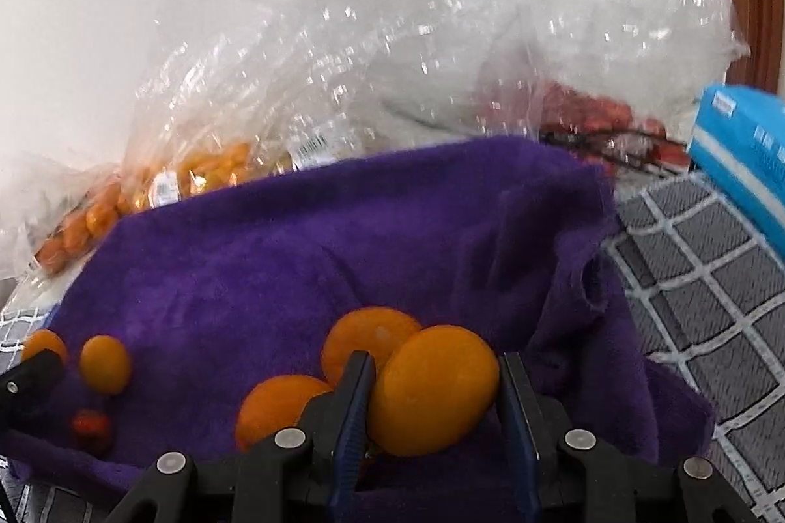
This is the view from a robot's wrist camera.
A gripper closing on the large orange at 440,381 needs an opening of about 29mm.
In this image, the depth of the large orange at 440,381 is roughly 99mm.
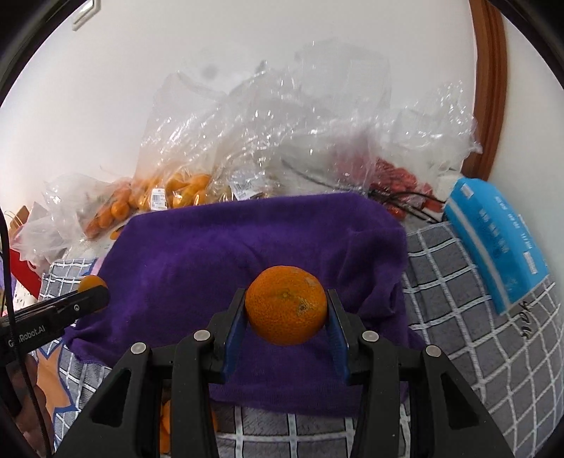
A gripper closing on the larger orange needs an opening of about 39mm.
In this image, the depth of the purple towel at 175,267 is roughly 234mm.
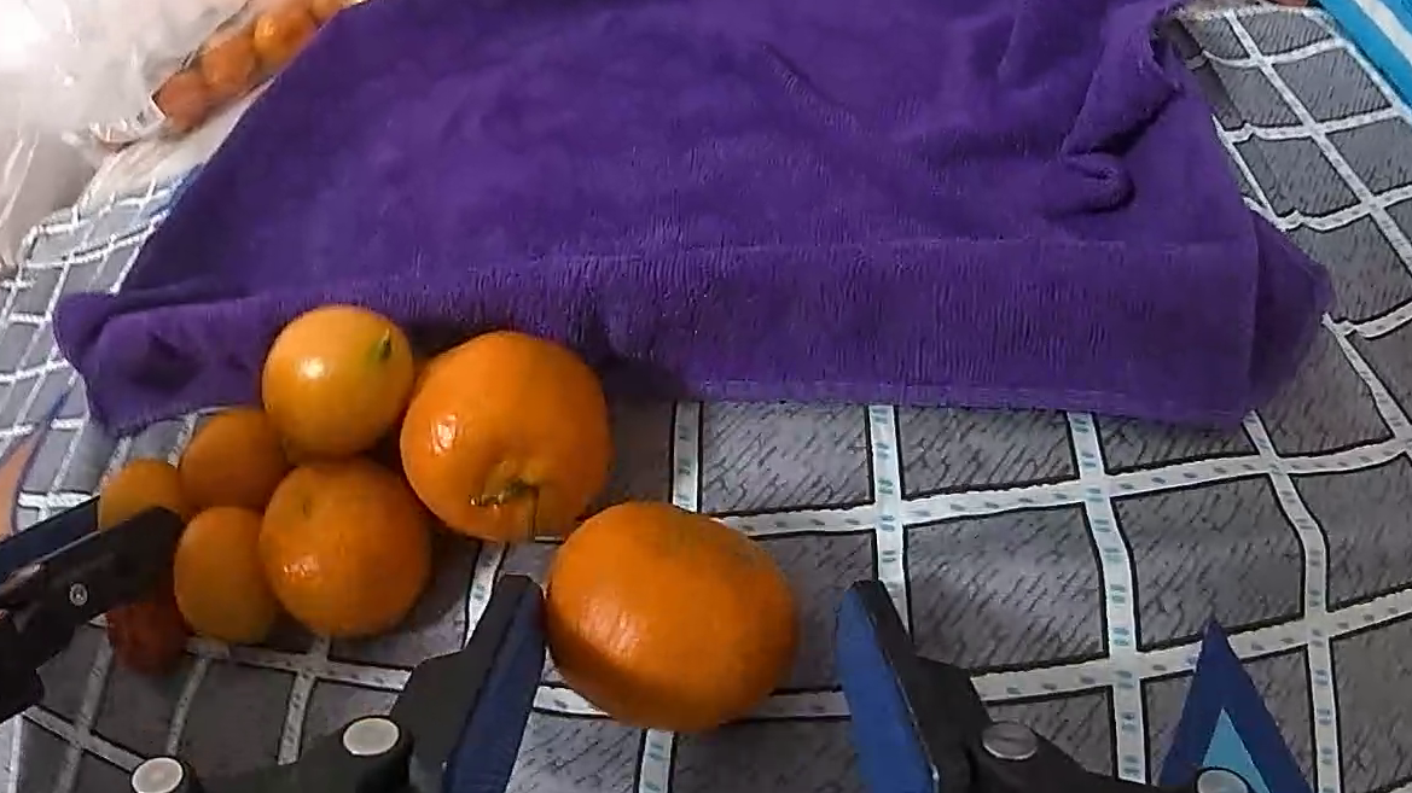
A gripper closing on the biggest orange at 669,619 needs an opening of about 41mm.
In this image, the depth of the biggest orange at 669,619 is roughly 104mm.
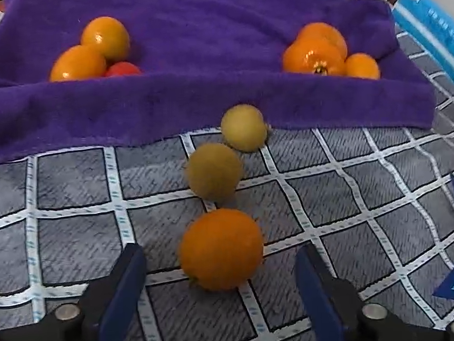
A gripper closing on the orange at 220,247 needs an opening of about 30mm.
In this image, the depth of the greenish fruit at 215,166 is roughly 140mm.
